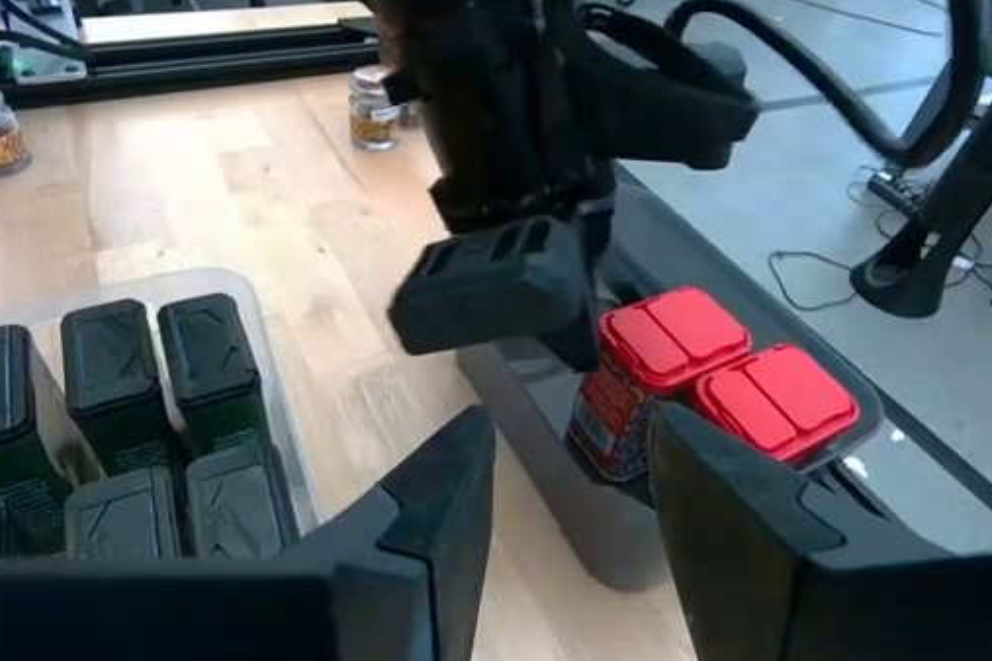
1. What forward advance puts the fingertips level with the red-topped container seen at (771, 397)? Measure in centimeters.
Counting only the direction the gripper points, the red-topped container seen at (771, 397) is ahead of the jaw tips by 14.7 cm.
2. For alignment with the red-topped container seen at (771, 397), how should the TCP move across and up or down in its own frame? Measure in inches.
Aligning the claw with the red-topped container seen at (771, 397) in the gripper frame takes 4.1 in to the right and 2.8 in down.
